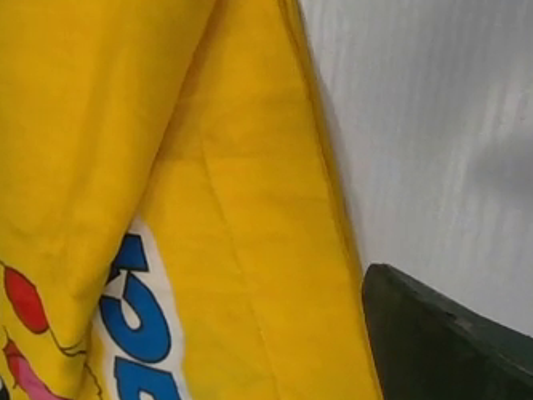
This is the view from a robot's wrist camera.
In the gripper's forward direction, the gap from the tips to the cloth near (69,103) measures 11.3cm.
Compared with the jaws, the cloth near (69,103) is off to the left.
